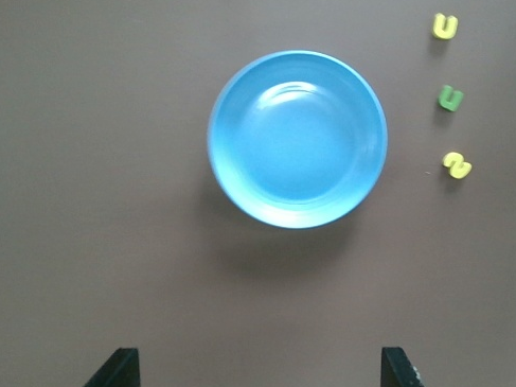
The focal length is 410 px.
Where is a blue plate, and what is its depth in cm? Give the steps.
Pixel: (296, 140)
Edge pixels: (207, 139), (387, 139)
Span in the image = 387 − 207 = 180 px
Physical span ≈ 20.0 cm
Distance = focal length × physical span / span in the image = 410 × 20.0 / 180 = 45.6 cm
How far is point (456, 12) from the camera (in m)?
0.46
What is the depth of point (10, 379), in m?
0.53
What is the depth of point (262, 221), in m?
0.48
